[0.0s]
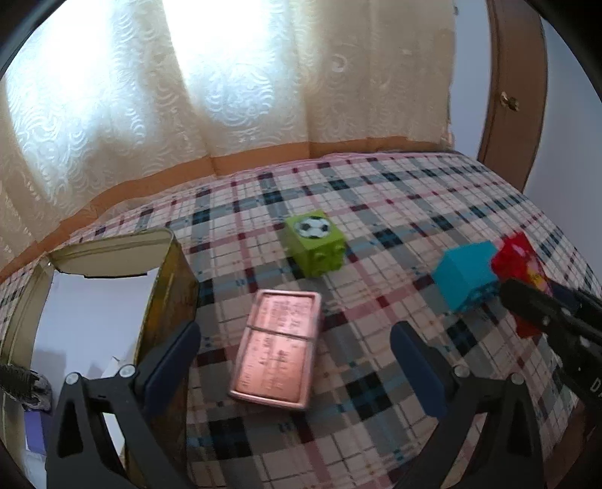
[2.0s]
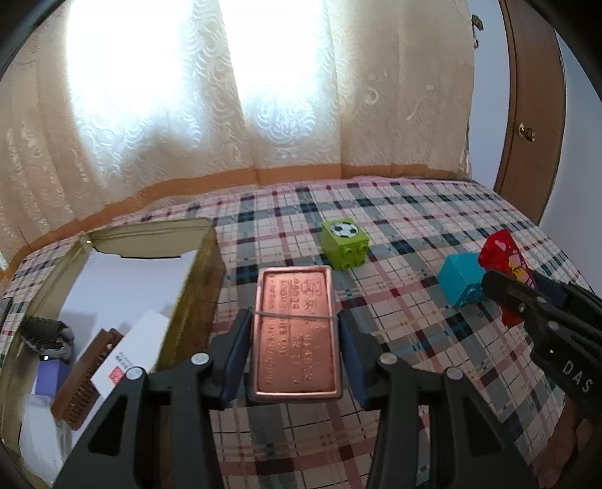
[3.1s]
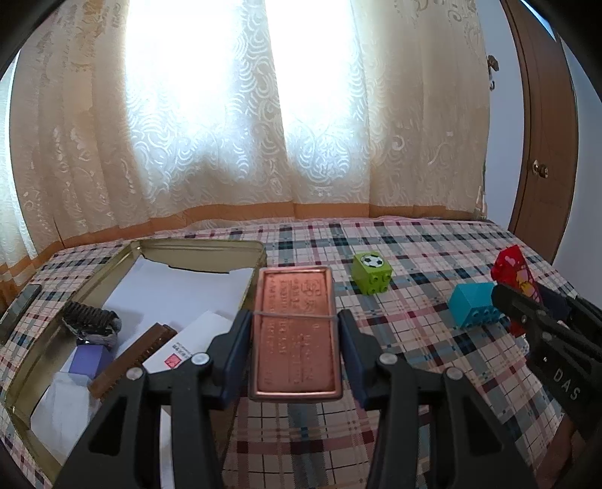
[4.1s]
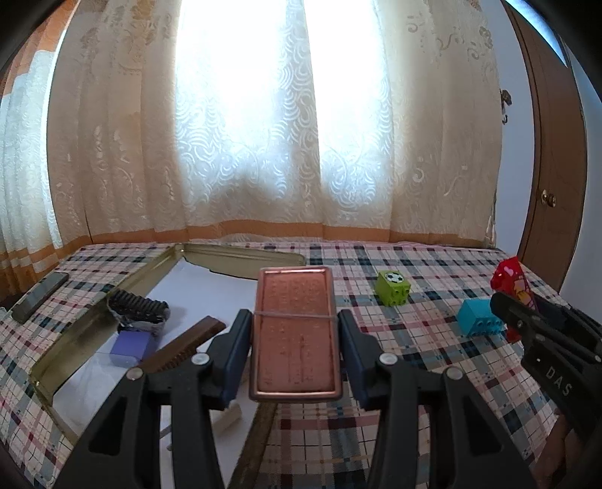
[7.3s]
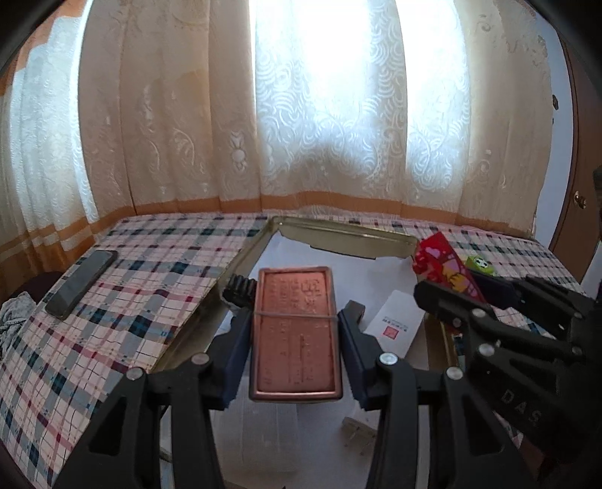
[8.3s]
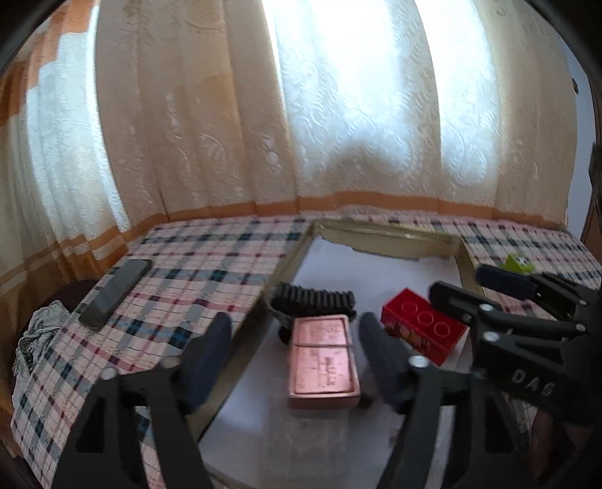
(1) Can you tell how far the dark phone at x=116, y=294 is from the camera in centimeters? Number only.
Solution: 27.1
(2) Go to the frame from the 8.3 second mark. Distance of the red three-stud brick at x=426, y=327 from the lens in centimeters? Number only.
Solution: 13.7
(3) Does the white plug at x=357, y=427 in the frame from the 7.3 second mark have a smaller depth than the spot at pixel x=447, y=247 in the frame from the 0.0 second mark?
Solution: Yes.
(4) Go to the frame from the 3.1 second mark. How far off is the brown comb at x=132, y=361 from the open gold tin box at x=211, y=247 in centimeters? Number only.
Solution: 16.2
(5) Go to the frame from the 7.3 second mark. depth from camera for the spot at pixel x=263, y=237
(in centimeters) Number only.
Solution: 28.5
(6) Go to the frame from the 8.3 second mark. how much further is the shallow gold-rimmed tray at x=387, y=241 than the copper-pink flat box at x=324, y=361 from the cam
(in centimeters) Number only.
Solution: 14.7
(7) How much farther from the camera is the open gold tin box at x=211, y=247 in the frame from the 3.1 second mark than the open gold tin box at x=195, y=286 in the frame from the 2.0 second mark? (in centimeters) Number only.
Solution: 11.6
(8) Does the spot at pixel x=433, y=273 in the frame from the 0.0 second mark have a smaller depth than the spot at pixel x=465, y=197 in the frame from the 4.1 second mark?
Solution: Yes.
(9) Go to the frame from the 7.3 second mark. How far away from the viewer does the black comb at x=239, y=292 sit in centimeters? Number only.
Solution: 18.1
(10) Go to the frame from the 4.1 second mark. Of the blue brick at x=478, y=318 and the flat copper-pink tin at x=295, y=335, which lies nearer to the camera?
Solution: flat copper-pink tin
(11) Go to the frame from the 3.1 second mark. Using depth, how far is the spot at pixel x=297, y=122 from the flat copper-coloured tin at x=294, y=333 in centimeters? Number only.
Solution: 33.3
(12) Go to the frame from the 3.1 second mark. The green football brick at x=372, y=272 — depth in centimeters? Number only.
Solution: 22.9
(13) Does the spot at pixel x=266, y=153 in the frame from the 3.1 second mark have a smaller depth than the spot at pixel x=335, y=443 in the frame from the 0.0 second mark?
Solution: No.
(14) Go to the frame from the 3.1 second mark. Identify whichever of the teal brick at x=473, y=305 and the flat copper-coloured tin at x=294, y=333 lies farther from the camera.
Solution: teal brick
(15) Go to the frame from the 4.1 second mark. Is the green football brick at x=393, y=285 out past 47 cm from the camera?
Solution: No.
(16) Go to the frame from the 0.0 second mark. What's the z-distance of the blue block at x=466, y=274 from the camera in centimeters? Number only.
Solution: 12.6
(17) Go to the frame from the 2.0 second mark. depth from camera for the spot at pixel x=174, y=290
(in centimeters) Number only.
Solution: 18.8
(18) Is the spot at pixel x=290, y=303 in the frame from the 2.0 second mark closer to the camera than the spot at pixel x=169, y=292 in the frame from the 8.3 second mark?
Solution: Yes.
